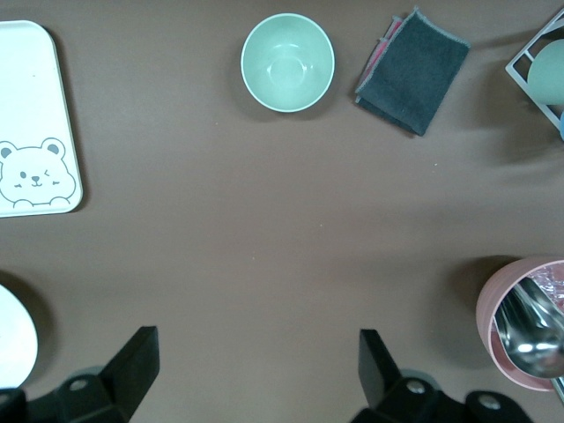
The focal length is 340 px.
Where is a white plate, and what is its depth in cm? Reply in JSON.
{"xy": [40, 178], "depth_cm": 51.1}
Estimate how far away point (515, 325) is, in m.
0.511
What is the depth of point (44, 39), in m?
0.469
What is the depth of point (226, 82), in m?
0.490
